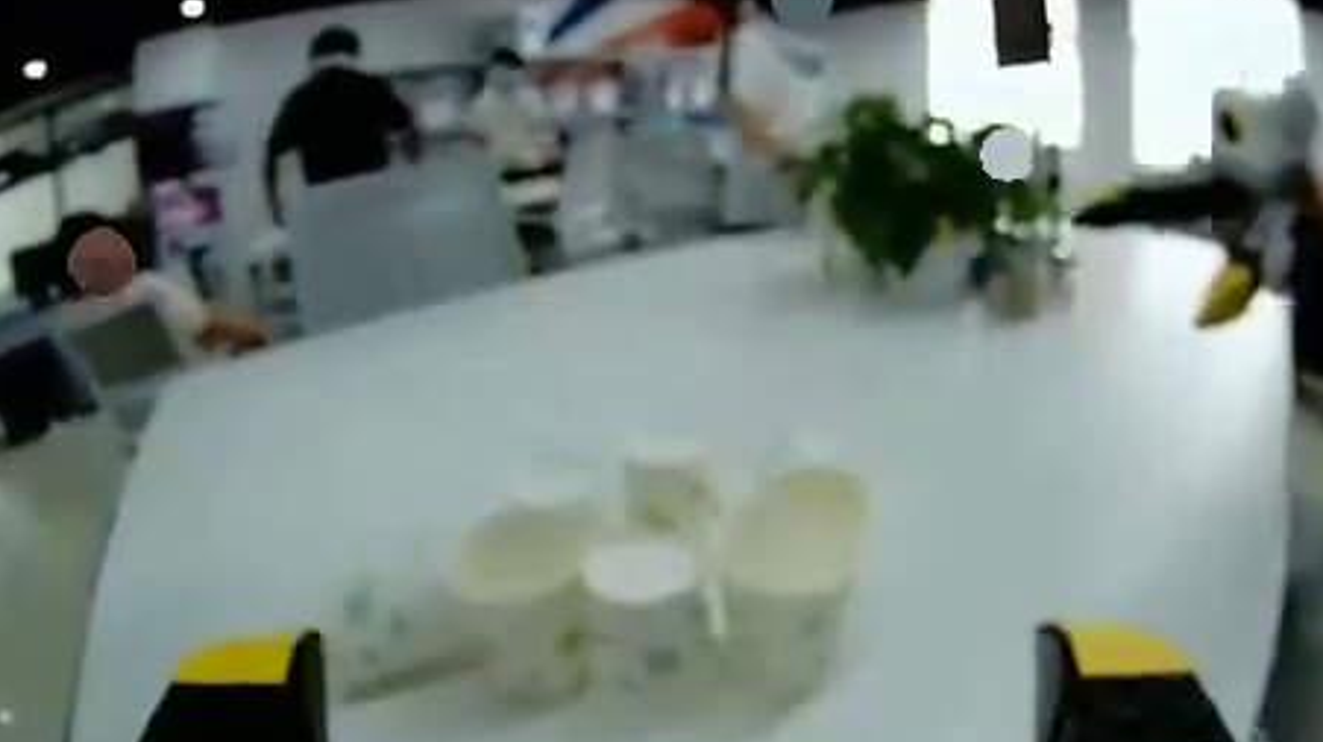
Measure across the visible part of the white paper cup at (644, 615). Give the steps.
True span ~ 5.2 cm
Edges: (586, 618), (704, 613)
Apparent span = sqrt((704 - 586)**2 + (618 - 613)**2) = 118 px
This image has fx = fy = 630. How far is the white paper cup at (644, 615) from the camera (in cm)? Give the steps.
Distance from the camera = focal length * true span / apparent span = 630 * 5.2 / 118 = 27.8 cm
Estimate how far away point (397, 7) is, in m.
3.996
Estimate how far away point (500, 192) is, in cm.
117.0
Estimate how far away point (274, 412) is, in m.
0.670
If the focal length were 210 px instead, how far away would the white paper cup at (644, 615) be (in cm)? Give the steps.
Distance from the camera = focal length * true span / apparent span = 210 * 5.2 / 118 = 9.3 cm
